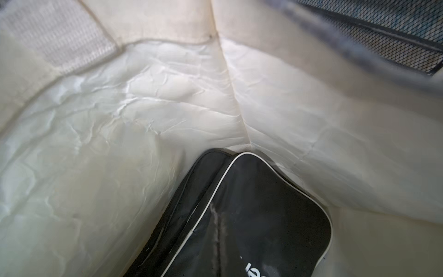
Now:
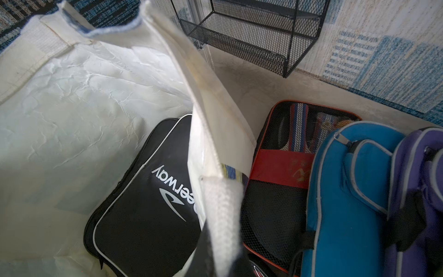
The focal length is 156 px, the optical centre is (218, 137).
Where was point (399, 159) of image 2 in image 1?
out of view
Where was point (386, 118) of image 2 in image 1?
out of view
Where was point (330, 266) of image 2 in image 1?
out of view
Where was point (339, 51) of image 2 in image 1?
out of view
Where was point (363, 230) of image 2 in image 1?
out of view
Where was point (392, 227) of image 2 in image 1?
out of view
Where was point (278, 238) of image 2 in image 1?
out of view
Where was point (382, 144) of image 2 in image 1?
out of view
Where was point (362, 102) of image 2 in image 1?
out of view
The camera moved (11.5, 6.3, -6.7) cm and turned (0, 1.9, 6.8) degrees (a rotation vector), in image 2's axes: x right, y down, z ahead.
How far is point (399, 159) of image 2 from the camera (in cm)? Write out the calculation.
Same point in image 1: out of view, so can't triangulate
Depth by eye ≈ 20.4 cm
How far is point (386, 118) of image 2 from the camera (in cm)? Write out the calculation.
Same point in image 1: out of view, so can't triangulate
Depth by eye ≈ 30.7 cm
